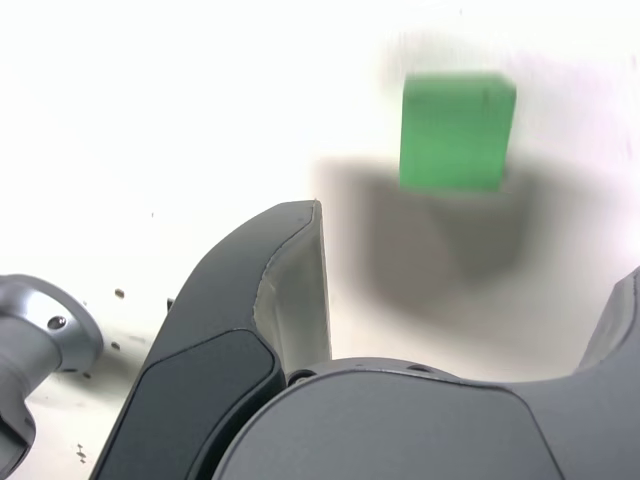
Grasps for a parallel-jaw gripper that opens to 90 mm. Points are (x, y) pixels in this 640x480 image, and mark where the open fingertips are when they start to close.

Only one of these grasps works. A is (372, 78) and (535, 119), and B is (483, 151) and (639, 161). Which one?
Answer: A

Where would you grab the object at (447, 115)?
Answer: [[378, 120], [525, 124]]

